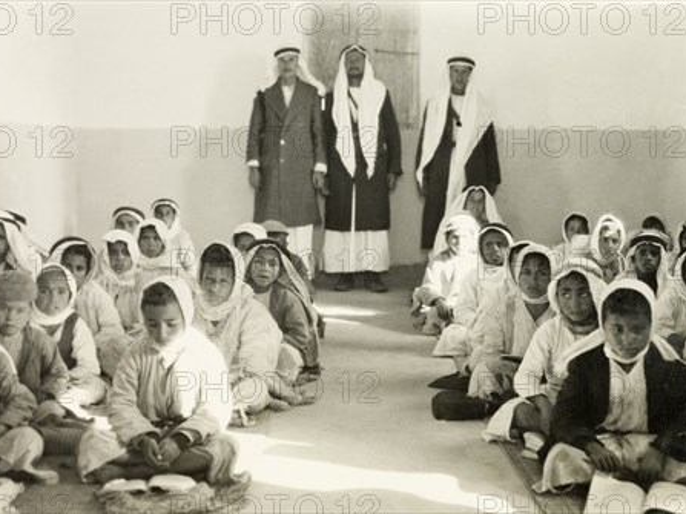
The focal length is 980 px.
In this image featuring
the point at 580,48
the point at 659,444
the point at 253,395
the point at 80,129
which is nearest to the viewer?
the point at 659,444

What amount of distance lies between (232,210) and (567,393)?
9.02ft

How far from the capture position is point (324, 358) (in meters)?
5.30

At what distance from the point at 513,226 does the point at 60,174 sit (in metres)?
3.26

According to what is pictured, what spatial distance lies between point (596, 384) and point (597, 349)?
13cm

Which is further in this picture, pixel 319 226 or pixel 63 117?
pixel 319 226

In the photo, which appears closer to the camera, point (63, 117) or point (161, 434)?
point (161, 434)

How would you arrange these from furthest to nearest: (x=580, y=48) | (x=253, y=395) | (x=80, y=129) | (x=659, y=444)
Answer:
(x=580, y=48) > (x=80, y=129) > (x=253, y=395) > (x=659, y=444)

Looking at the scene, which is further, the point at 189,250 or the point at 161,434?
the point at 189,250

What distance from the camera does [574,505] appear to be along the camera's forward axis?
3.48 metres

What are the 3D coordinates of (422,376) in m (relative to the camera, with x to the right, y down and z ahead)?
(0.42, 0.62, 5.10)

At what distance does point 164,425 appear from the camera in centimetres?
367

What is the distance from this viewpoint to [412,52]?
24.0 ft

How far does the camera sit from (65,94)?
16.1 ft

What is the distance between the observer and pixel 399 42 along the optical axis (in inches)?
287

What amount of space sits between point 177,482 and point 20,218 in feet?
6.73

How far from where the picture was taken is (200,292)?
456 centimetres

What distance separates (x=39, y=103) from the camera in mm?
4764

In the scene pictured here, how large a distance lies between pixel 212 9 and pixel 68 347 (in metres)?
2.22

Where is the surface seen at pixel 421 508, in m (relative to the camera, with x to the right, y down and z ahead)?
(0.27, 0.88, 3.41)

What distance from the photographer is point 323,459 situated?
3823mm

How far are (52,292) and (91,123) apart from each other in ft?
4.08

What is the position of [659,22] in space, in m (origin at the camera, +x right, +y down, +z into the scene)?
(1.92, -1.43, 5.98)
